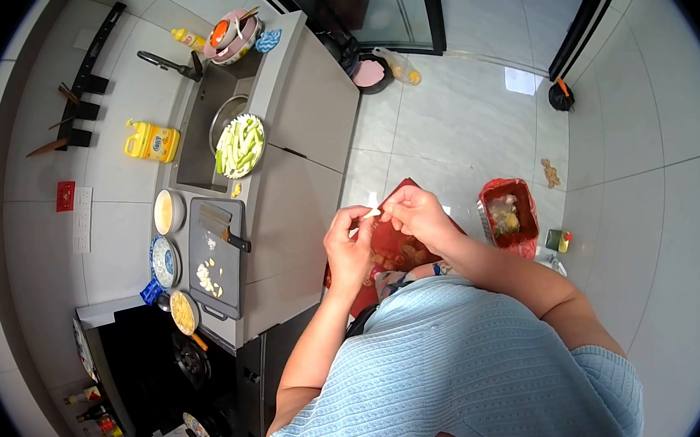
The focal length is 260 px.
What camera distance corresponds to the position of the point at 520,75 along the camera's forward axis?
3.634 feet

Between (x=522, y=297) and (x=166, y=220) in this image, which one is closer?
(x=522, y=297)

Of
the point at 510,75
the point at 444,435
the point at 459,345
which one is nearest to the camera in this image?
the point at 444,435

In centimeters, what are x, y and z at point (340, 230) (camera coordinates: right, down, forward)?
(-1.4, 1.7, 36.1)

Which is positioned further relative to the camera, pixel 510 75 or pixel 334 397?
pixel 510 75

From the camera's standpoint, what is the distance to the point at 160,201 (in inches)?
32.05

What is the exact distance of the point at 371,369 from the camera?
244 millimetres

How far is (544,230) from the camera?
41.64 inches

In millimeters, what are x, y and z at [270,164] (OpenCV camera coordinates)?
(-262, -179, 803)

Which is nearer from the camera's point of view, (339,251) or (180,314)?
(339,251)

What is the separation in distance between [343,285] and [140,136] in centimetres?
95.5

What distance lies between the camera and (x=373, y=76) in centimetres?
132.9

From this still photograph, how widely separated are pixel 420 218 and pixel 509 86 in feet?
4.470

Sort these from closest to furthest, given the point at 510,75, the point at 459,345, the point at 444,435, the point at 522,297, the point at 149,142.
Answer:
1. the point at 444,435
2. the point at 459,345
3. the point at 522,297
4. the point at 149,142
5. the point at 510,75

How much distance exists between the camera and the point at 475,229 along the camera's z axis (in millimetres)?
1267

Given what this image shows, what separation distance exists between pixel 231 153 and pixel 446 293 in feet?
2.147

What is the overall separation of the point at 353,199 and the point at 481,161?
75.1 centimetres

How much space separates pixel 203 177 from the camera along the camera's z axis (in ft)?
3.384

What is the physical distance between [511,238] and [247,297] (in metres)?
1.041

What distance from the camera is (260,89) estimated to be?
722mm

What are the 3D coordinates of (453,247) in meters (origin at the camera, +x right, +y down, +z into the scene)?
(0.144, 0.040, 0.336)

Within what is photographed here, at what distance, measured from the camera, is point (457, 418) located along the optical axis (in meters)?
0.152

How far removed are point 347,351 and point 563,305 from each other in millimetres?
303
